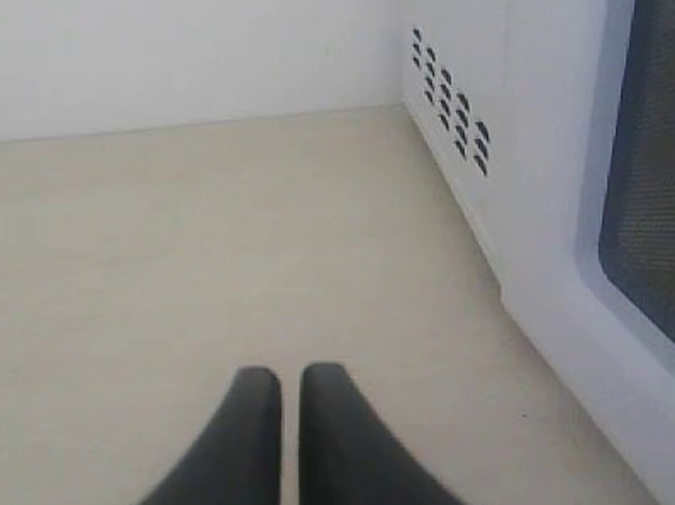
The camera sees pixel (262, 70) at a depth of 0.65 m.
From the camera's viewpoint, the farther of pixel (472, 143) and pixel (95, 72) is pixel (95, 72).
The direct distance between pixel (95, 72) and pixel (182, 138) works out to 0.08 m.
The camera sees pixel (182, 138) at a depth of 0.64 m.
